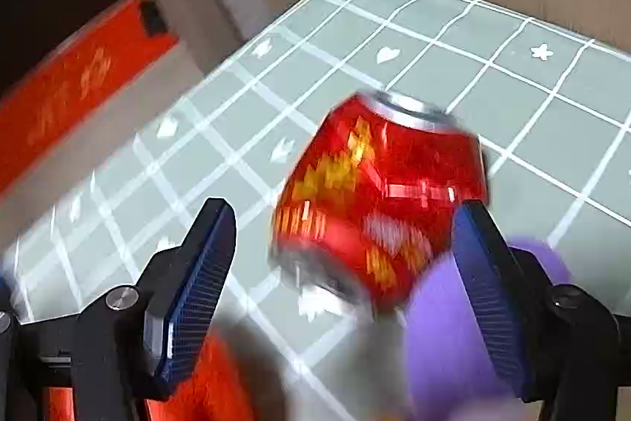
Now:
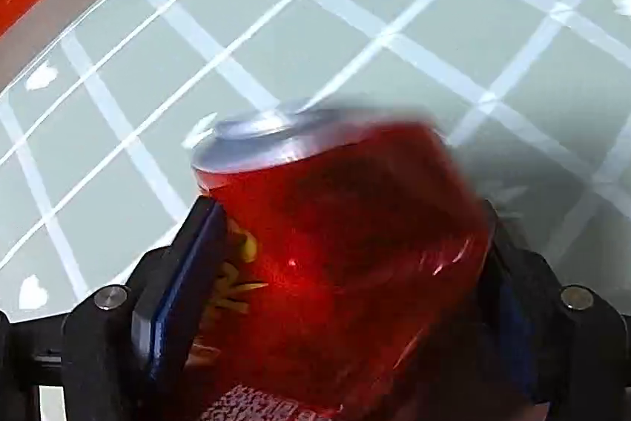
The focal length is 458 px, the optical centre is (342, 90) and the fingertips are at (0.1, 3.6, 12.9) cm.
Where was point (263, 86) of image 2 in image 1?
[315, 123]
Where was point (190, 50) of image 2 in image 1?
[269, 107]
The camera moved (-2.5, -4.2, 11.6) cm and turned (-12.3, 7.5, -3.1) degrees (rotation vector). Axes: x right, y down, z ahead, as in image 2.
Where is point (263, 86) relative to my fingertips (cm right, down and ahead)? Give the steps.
In image 1: (315, 123)
Lens distortion: small
Without the rotation = (315, 123) rotated by (12.3, -7.5, 3.1) degrees = (254, 21)
Shift in y = 21 - 86 = -65 px
Pixels from centre = 21 - 90 = -69 px
Depth = (focal length * move down - pixels from centre * move ahead) / shift = (458 * (-4.2) - (-69) * 11.6) / (-65) = (-1923.6 - (-800.4)) / (-65) = -1123.2 / (-65) = 17.3 cm
Right of the camera = (x - centre x) * depth / focal length = (263 - 342) * 17.3 / 458 = -3.0 cm
Down from the camera = (y - centre y) * depth / focal length = (86 - 90) * 17.3 / 458 = -0.2 cm
From the fingertips = (right, down, depth) - fingertips = (-3.0, -0.2, 17.3) - (0.1, 3.6, 12.9) = (-3.1, -3.8, 4.4) cm
If I closed now, would that point be between the fingertips? no
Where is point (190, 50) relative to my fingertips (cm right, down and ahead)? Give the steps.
In image 1: (269, 107)
Lens distortion: small
Without the rotation = (269, 107) rotated by (12.3, -7.5, 3.1) degrees = (206, 1)
Shift in y = 1 - 50 = -49 px
Pixels from centre = 1 - 90 = -89 px
Depth = (focal length * move down - pixels from centre * move ahead) / shift = (458 * (-4.2) - (-89) * 11.6) / (-49) = (-1923.6 - (-1032.4)) / (-49) = -891.2 / (-49) = 18.2 cm
Right of the camera ≈ -6.3 cm
Down from the camera ≈ -1.6 cm
From the fingertips = (right, down, depth) - fingertips = (-6.3, -1.6, 18.2) - (0.1, 3.6, 12.9) = (-6.4, -5.2, 5.3) cm
If I closed now, would that point be between the fingertips? no
